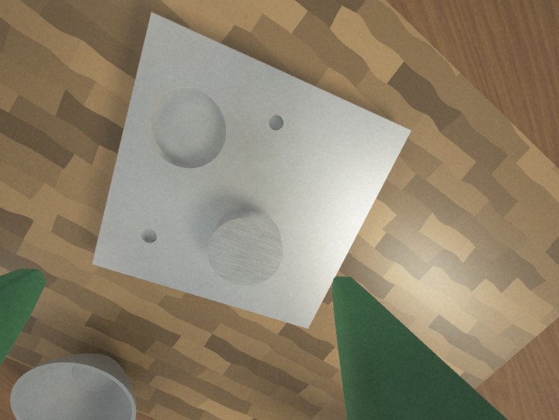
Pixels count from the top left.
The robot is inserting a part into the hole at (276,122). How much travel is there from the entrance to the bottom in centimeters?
about 0.7 cm
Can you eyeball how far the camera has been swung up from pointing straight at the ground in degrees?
about 19 degrees
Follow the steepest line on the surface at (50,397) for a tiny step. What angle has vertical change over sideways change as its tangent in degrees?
about 51 degrees
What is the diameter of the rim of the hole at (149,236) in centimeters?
about 1.2 cm
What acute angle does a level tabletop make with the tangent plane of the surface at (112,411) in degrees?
about 51 degrees
